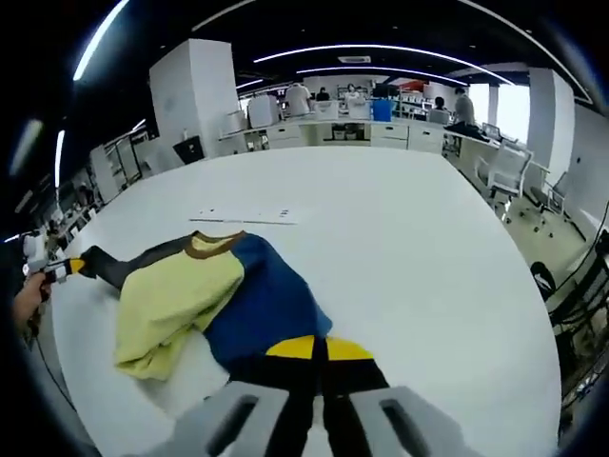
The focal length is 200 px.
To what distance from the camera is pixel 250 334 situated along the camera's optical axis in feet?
0.589

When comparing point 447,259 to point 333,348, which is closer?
point 333,348

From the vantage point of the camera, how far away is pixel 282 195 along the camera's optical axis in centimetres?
45.9

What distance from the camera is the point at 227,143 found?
8.097ft

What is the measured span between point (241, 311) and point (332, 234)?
18.7 cm

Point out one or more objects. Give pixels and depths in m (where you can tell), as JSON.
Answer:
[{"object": "thin white strip", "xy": [242, 216], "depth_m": 0.405}, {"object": "office chair", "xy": [504, 176]}, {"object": "white table", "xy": [409, 257], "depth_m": 0.268}]

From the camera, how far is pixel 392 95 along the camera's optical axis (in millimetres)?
3958

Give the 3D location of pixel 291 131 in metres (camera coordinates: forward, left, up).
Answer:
(1.943, 0.261, 1.231)

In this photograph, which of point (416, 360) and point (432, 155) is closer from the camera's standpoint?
point (416, 360)

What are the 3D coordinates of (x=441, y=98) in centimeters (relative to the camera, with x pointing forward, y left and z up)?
(246.0, -235.8, 273.7)

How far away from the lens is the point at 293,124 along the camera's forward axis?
1.885 m

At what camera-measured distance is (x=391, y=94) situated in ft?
12.954

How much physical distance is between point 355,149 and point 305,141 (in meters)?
1.639

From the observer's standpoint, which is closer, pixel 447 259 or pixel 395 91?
pixel 447 259

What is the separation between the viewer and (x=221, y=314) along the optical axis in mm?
206

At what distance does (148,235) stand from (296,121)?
215.3cm

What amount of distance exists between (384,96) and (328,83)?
187.1 cm

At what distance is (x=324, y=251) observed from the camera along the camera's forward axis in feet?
0.970
